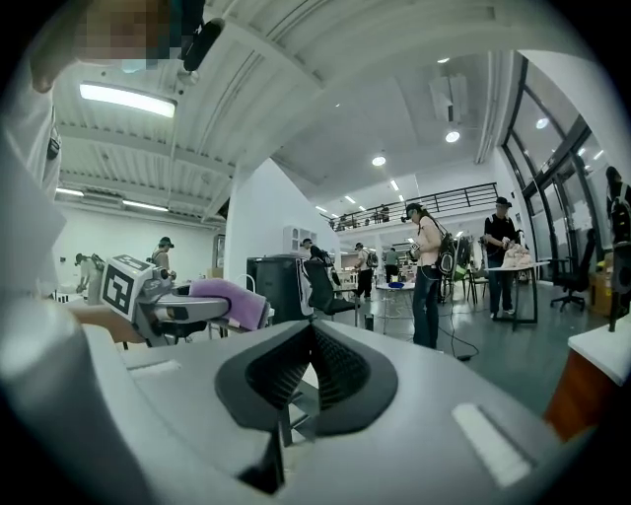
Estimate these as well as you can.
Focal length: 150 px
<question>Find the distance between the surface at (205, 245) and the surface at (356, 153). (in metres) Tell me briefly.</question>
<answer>I get 6.22 meters.</answer>
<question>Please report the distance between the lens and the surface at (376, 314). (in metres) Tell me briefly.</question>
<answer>Around 2.48 meters.</answer>
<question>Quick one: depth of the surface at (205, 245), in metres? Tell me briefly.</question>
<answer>4.09 meters or so.</answer>
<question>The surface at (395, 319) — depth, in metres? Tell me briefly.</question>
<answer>I'd estimate 2.11 meters.</answer>
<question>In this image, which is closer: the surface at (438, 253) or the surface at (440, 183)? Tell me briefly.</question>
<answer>The surface at (438, 253) is closer to the camera.</answer>
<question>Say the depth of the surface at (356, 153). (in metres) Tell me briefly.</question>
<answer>The depth is 5.06 meters.</answer>
